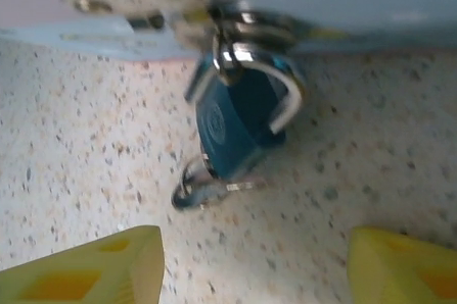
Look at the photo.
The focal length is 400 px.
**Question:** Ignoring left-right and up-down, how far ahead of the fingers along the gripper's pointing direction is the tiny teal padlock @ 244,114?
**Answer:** 7 mm.

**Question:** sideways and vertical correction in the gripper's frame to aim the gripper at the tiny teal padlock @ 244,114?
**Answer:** 2 mm left and 31 mm up.

